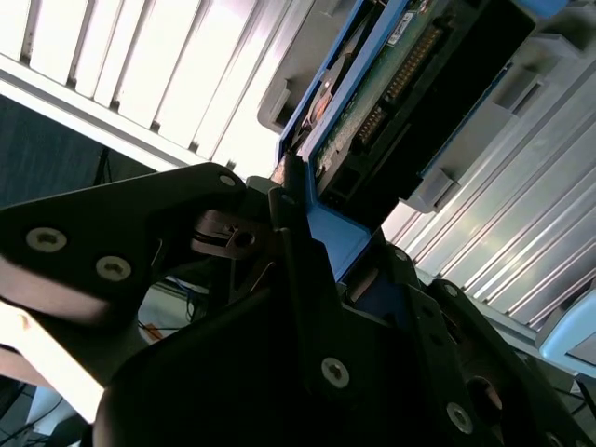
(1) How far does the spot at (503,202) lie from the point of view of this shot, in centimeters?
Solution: 39.5cm
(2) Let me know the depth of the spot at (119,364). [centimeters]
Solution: 6.5cm
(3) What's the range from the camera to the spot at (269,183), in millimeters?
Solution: 127mm
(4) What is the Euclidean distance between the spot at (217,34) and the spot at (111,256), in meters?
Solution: 0.295m
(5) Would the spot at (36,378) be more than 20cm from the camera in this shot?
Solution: No
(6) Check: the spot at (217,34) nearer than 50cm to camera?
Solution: Yes
